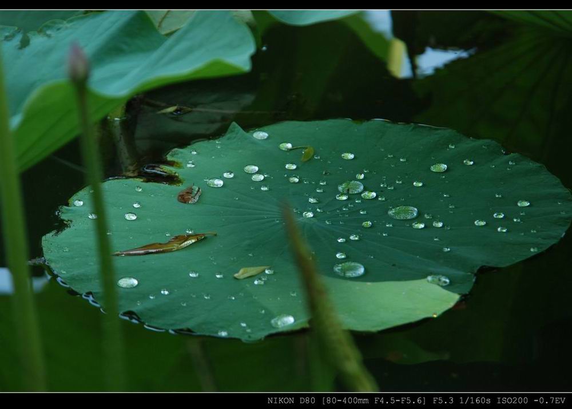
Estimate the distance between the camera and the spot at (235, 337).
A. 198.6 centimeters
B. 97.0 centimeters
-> B
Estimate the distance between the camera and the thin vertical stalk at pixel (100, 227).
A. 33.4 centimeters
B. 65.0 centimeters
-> B
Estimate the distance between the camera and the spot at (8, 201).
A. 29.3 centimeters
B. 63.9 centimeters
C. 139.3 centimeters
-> B
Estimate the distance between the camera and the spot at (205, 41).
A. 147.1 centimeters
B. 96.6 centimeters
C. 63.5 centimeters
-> B
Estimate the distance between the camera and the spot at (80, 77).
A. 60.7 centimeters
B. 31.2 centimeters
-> A
